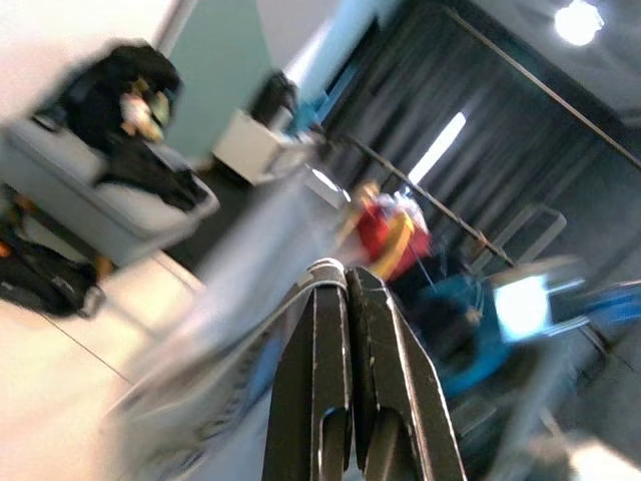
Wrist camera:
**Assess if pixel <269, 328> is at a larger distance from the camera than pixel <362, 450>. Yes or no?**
yes

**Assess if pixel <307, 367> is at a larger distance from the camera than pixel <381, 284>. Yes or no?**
no

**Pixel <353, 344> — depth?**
7.9 cm

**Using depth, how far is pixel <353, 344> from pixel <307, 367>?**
1.2 cm

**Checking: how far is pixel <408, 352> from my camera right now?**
7.5 cm

